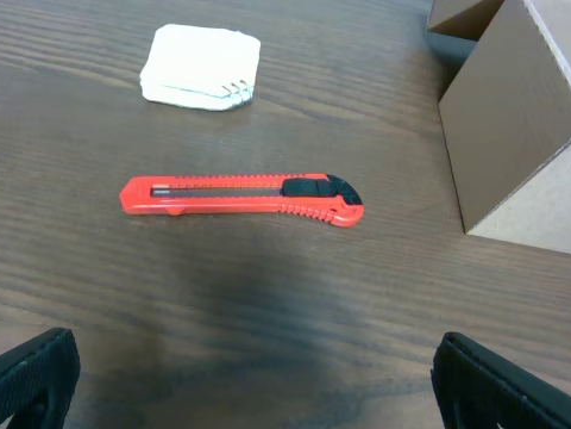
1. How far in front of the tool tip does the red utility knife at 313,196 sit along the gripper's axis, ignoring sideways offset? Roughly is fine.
6 inches
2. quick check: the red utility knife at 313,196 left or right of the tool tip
right
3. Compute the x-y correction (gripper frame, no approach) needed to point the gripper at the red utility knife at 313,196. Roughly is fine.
right by 1 inch, then down by 1 inch
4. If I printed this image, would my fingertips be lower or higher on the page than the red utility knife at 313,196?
lower
